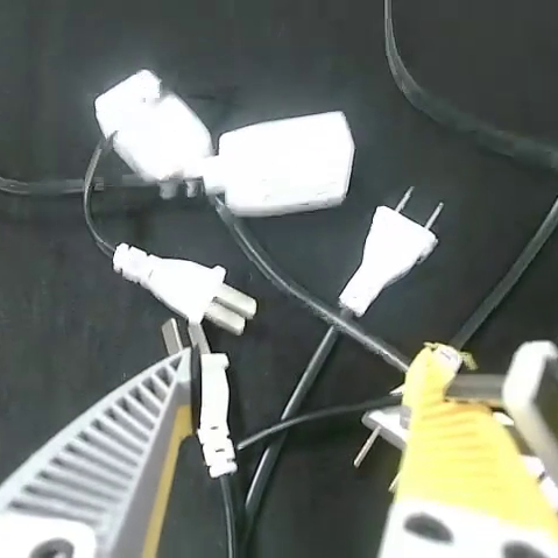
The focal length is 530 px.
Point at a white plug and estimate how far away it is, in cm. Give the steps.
Pixel: (287, 166)
Edge pixels: (202, 179), (353, 156)
Size in the image = sqrt((353 - 202)^2 + (179 - 156)^2) = 153 px
Actual size ≈ 5.9 cm
Distance = focal length * actual size / size in the image = 530 * 5.9 / 153 = 20.4 cm
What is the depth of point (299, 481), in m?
0.18
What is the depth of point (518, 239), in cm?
21.0
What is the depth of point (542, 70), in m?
0.25
